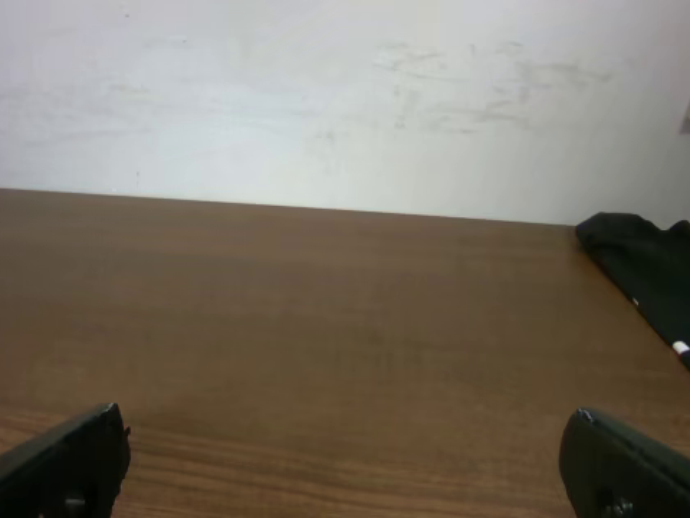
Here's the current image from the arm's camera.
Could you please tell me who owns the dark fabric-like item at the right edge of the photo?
Sorry, the photo can't show that.

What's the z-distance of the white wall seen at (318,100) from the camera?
22.5 inches.

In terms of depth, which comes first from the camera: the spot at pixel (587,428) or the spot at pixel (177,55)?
The spot at pixel (587,428).

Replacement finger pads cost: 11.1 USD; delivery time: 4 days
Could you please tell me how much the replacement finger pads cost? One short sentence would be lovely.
The replacement finger pads cost 11.1 USD.

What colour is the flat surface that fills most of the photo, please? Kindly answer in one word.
Brown

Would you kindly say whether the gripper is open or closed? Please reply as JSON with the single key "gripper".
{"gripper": "open"}

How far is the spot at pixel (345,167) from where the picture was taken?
23.9 inches.

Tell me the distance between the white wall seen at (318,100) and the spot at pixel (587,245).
14.4 inches.

